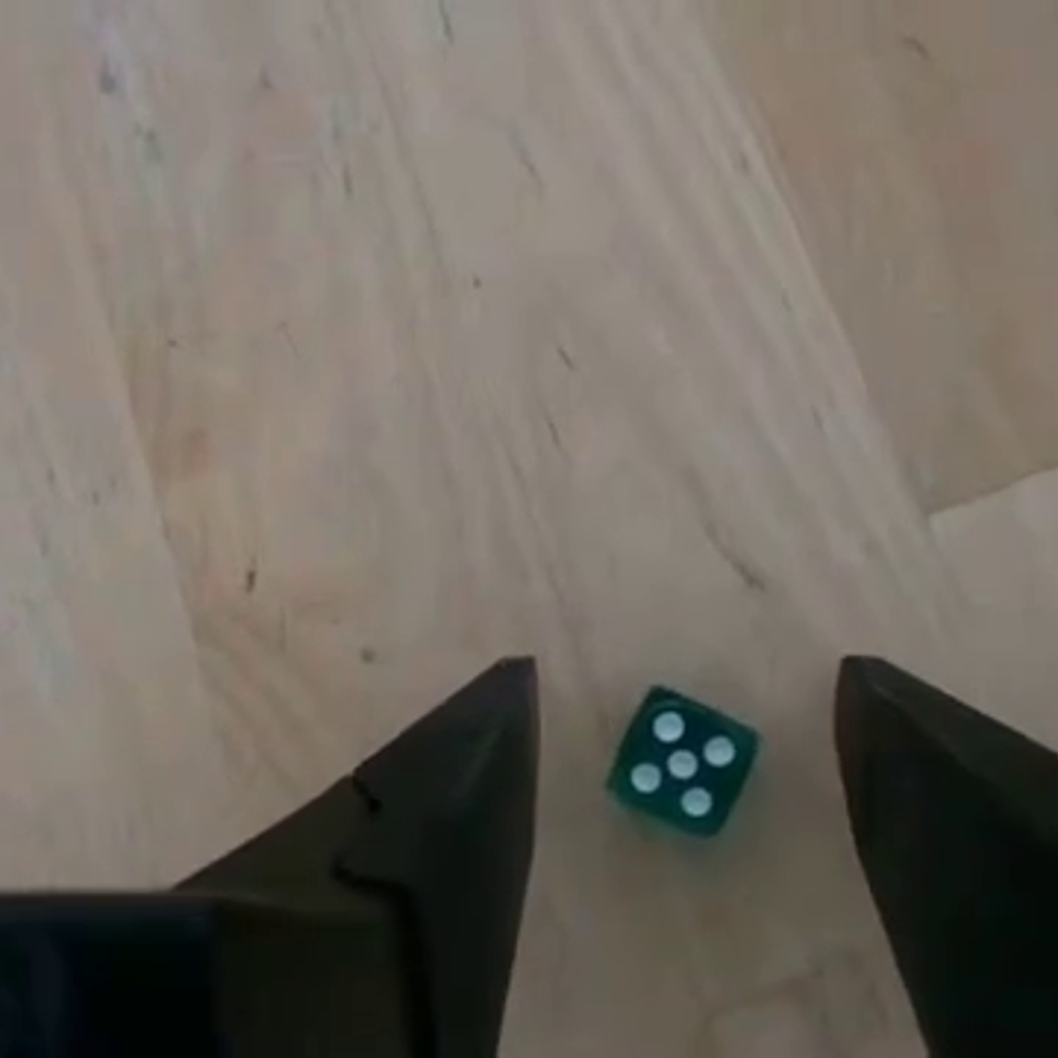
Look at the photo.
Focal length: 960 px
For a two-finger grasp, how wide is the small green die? The real width of the small green die is roughly 1.5 cm.
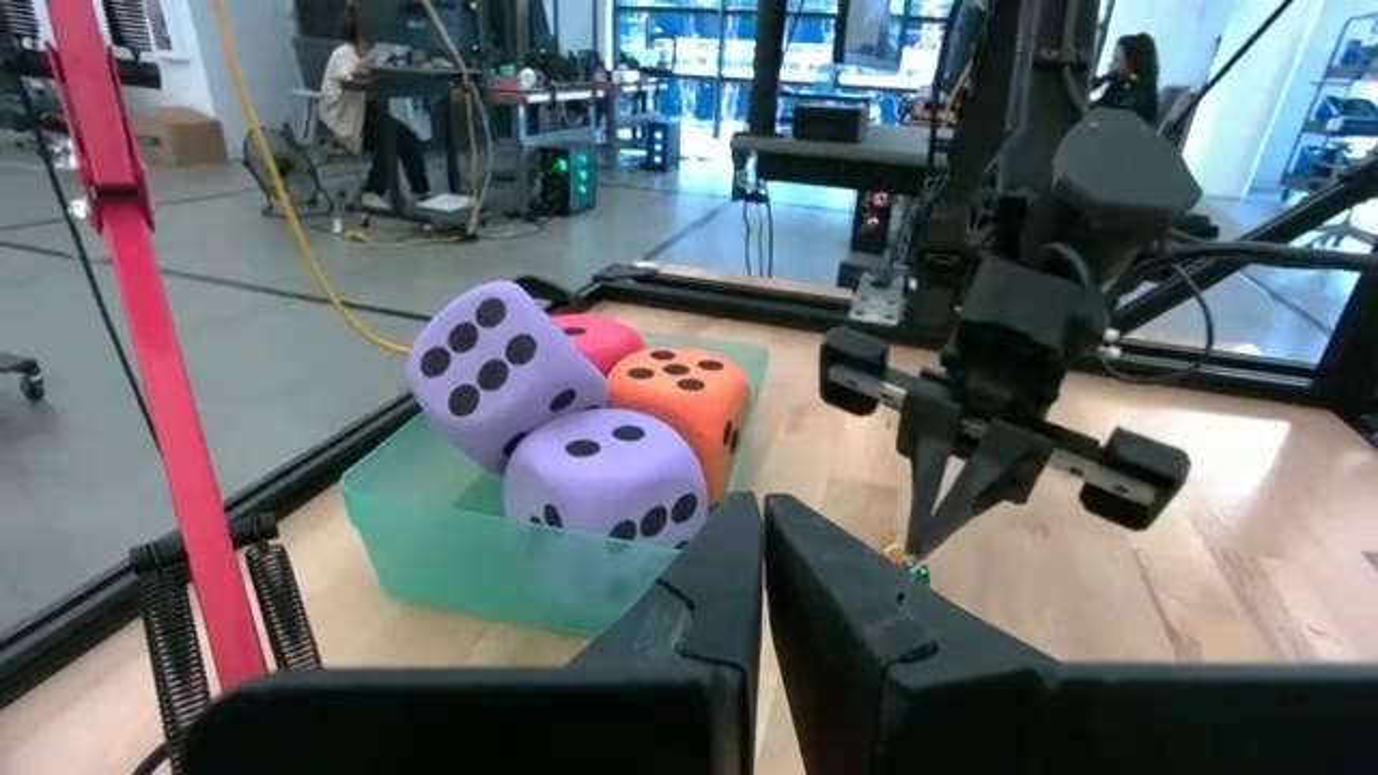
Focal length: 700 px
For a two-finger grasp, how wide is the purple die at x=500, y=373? The real width of the purple die at x=500, y=373 is roughly 7.9 cm.
